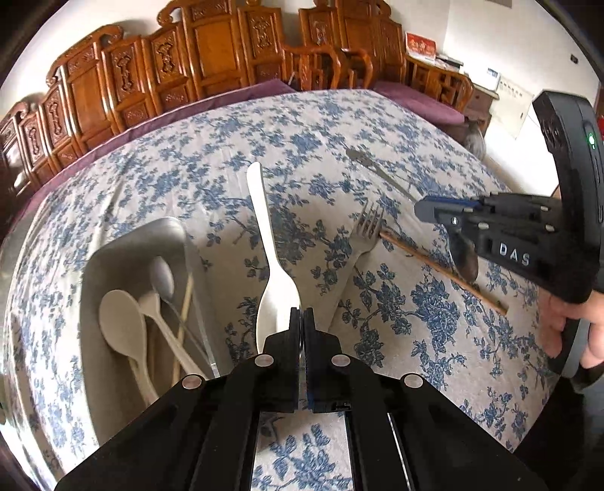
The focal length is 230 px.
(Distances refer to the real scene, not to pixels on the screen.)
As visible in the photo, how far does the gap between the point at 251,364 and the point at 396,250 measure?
0.647 feet

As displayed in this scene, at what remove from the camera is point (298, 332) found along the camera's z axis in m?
0.099

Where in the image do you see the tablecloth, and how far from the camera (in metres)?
(227, 159), 0.321 metres

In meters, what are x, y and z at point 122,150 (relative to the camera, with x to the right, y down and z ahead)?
(-0.433, -0.258, 0.392)

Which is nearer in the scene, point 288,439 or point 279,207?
point 288,439

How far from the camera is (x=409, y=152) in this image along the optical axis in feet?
1.123

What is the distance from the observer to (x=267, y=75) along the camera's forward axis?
0.902 meters

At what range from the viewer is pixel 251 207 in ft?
0.853

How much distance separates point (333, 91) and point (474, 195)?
1.584 ft

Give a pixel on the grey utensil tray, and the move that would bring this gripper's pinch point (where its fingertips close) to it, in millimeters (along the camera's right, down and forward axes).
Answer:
[125,242], offset (-168, -49, 44)

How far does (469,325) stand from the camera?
178mm

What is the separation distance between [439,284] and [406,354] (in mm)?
83

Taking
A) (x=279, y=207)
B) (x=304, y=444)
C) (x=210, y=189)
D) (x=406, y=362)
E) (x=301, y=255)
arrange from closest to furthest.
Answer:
(x=304, y=444), (x=406, y=362), (x=301, y=255), (x=279, y=207), (x=210, y=189)

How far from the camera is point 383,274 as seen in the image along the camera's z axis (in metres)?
0.212

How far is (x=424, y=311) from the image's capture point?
0.189 metres

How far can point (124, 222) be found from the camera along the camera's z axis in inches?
9.96

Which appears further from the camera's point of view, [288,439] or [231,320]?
[231,320]

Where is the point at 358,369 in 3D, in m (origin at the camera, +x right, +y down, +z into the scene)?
(0.019, 0.038, 0.071)

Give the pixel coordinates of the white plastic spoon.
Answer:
(270, 261)

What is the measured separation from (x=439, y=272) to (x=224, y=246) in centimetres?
22.7

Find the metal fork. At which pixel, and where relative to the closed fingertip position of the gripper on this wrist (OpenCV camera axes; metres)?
[361,242], offset (0.060, -0.050, 0.100)
